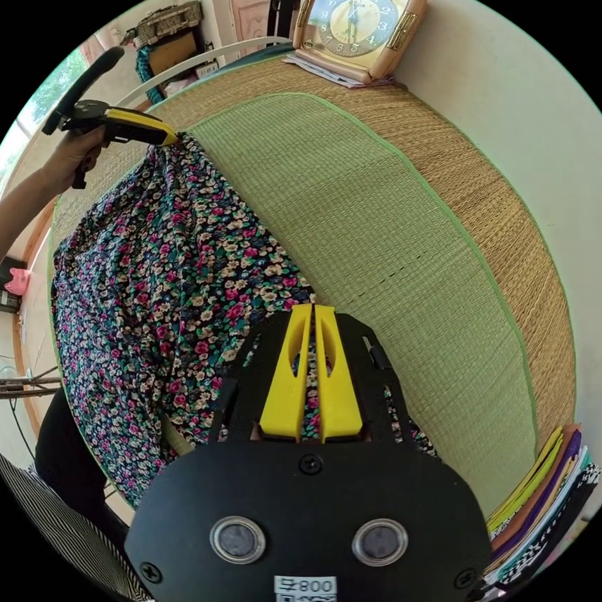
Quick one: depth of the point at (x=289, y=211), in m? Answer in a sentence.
The estimated depth of the point at (x=289, y=211) from the camera is 0.192 meters.
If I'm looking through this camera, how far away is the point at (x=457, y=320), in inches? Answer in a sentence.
In this image, the depth of the point at (x=457, y=320) is roughly 6.5 inches.
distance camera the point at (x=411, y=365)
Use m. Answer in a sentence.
Along the camera's viewing axis, the point at (x=411, y=365) is 0.162 meters out.
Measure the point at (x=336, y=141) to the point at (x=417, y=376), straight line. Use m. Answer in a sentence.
In the real scene, the point at (x=336, y=141) and the point at (x=417, y=376) are separated by 0.287 meters, point to point.
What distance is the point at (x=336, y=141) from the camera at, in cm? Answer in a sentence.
In this image, the depth of the point at (x=336, y=141) is roughly 20.7 centimeters.
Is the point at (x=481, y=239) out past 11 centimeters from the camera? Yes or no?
Yes.
